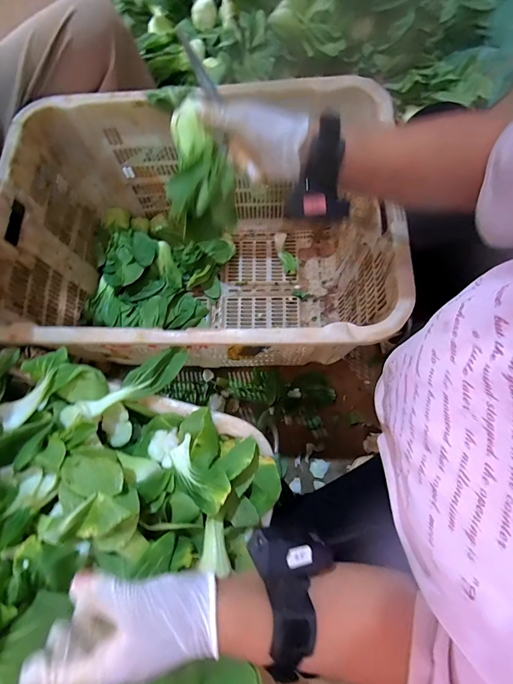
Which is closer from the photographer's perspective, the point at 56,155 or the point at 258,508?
the point at 258,508

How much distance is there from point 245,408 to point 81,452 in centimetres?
45.7

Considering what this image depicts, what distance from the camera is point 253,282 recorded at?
87.8 cm

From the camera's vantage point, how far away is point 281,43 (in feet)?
2.43

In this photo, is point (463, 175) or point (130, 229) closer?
point (463, 175)

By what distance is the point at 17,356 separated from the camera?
0.46 meters

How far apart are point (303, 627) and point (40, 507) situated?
29.9cm

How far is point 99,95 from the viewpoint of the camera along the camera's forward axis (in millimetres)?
604

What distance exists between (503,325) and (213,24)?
0.97 m

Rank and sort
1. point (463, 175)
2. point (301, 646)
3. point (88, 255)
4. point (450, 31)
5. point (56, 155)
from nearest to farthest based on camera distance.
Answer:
point (301, 646), point (463, 175), point (56, 155), point (88, 255), point (450, 31)

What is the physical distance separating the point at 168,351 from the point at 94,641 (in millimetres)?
318

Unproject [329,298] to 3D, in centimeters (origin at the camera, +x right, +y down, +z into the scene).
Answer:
(18.0, -10.6, 85.8)

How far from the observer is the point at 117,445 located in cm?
44.4

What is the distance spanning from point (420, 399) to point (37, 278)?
2.259 ft

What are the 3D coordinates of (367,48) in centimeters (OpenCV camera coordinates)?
(25.7, -68.6, 80.9)

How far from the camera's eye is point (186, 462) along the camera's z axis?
0.42 m

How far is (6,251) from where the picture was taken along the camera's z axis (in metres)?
0.57

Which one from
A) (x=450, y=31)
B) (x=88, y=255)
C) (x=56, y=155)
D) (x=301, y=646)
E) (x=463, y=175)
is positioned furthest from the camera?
(x=450, y=31)

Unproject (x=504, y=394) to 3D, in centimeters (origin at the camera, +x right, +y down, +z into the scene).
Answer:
(15.5, 3.3, 22.2)

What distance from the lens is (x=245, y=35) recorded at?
2.413ft

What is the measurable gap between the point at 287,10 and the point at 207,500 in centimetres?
93.9

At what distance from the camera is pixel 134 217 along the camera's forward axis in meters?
0.88

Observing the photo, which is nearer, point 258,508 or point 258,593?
point 258,593
